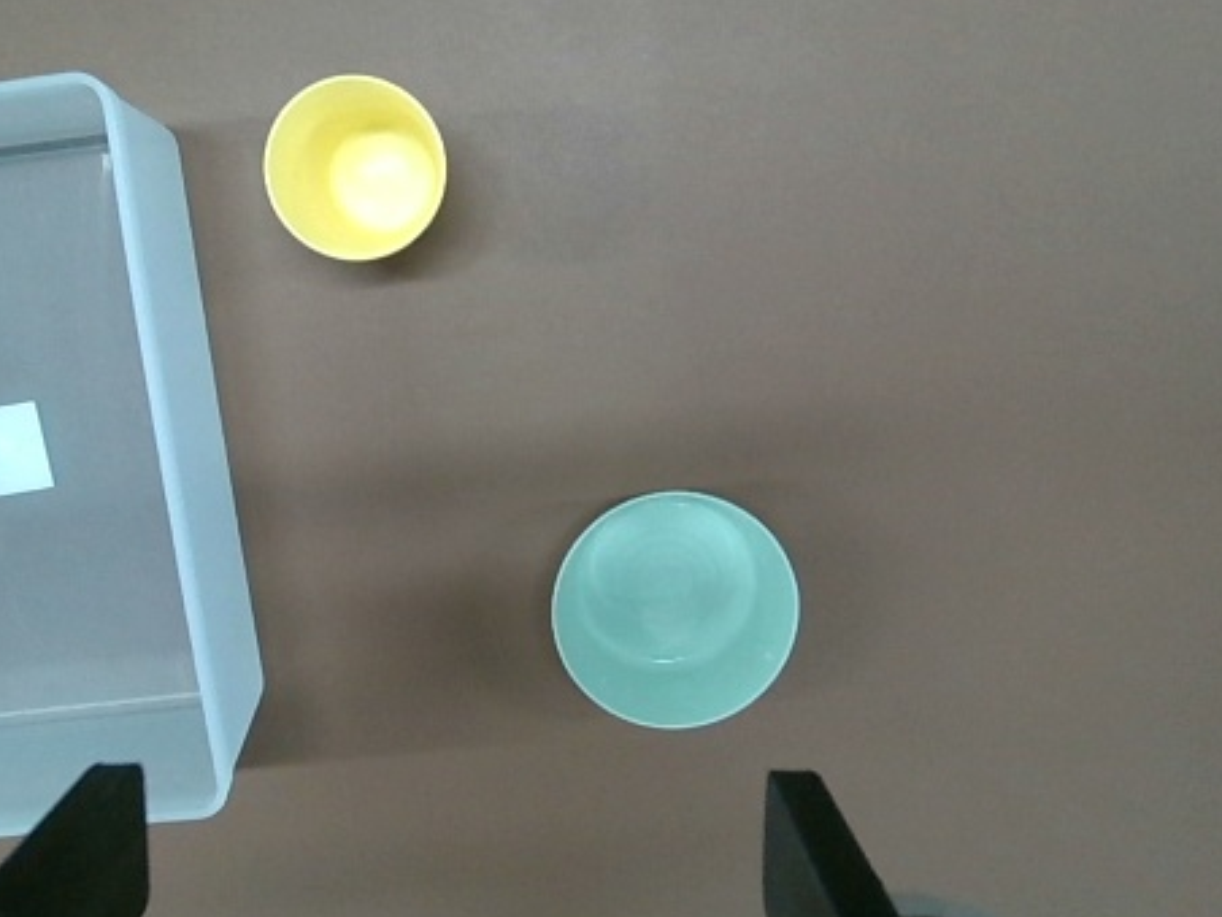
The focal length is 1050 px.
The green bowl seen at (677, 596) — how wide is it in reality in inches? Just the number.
4.9
